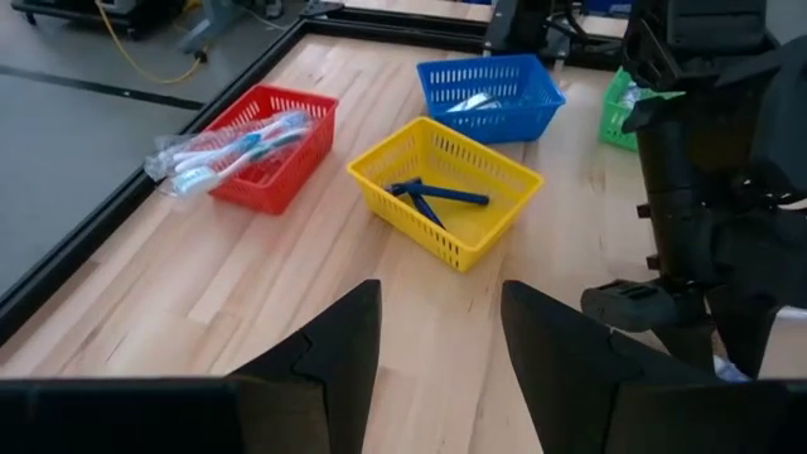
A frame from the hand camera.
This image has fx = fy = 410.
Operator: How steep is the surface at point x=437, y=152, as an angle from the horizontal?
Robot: 82 deg
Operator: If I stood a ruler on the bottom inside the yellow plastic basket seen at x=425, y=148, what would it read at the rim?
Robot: 5.5 centimetres
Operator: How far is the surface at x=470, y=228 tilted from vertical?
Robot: 90 deg
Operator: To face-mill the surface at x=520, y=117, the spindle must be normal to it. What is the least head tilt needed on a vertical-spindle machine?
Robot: 82 deg
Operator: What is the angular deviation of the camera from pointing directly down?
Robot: 40 deg
